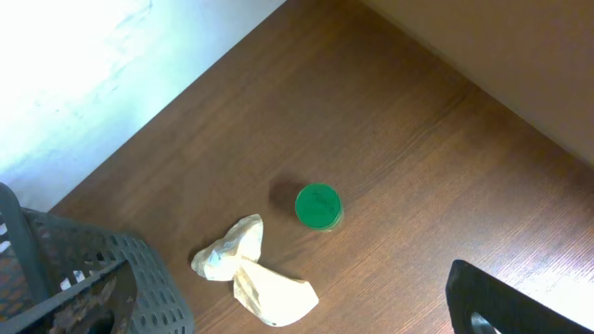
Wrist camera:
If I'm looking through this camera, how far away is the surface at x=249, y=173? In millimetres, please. 564
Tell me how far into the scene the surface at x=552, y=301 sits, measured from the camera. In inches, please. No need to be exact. 16
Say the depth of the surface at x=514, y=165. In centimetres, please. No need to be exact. 47
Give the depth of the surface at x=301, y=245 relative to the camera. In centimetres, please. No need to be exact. 51
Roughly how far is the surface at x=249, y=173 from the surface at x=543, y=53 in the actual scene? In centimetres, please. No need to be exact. 47
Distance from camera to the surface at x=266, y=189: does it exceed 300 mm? yes
